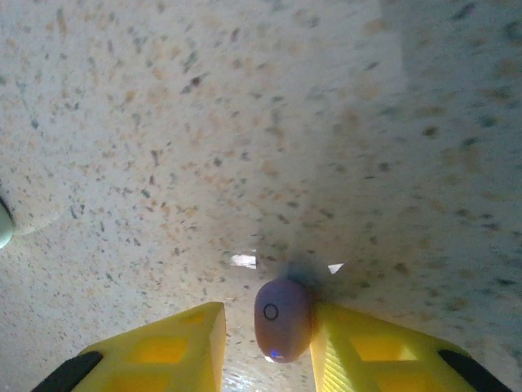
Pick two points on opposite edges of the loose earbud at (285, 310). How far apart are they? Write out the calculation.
True size ~ 2.2 cm
Edge pixels: (282, 363), (287, 278)
Apparent size = sqrt((287 - 282)**2 + (363 - 278)**2) = 85 px
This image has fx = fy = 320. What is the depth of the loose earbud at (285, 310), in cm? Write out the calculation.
Depth = focal length * true size / apparent size = 320 * 2.2 / 85 = 8.3 cm
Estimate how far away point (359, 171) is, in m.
0.07
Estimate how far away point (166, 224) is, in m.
0.10
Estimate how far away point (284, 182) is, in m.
0.08
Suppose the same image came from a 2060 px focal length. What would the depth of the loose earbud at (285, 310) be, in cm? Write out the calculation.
Depth = focal length * true size / apparent size = 2060 * 2.2 / 85 = 53.3 cm
